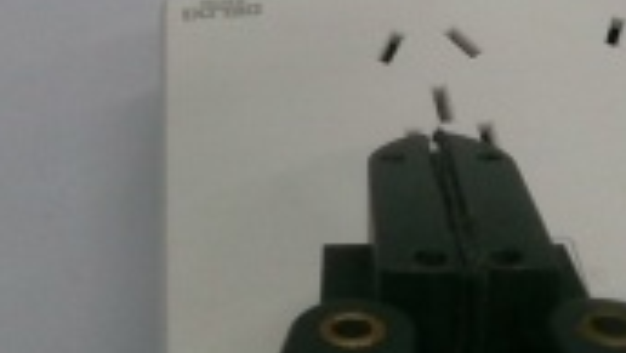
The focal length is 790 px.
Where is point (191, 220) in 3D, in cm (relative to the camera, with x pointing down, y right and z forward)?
(0.7, -1.9, 12.6)

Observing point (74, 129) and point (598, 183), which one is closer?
point (598, 183)

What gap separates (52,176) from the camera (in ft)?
0.519

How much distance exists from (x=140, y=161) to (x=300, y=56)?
0.133 ft

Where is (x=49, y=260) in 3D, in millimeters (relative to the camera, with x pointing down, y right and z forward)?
(15, -48, 148)

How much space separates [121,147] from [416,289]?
99mm

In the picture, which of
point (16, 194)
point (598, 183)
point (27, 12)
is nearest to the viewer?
point (598, 183)

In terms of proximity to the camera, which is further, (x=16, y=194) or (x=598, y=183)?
(x=16, y=194)

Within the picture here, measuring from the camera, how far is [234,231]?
0.409 ft

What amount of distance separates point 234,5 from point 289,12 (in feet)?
0.035

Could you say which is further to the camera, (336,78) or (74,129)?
(74,129)

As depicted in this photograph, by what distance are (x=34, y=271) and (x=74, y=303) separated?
0.011 meters

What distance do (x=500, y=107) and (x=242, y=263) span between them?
5.4 centimetres

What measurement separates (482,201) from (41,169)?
0.101 metres

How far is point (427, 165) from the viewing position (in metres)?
0.097

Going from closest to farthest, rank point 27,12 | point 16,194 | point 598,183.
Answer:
point 598,183
point 16,194
point 27,12

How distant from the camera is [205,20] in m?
0.150

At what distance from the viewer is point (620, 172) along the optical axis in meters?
0.131

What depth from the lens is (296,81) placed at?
0.464 ft

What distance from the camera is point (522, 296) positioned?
0.078 metres

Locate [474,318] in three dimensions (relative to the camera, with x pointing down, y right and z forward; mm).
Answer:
(14, 16, 78)

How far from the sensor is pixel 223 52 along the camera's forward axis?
0.476ft

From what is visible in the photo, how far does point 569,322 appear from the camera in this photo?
0.073 metres
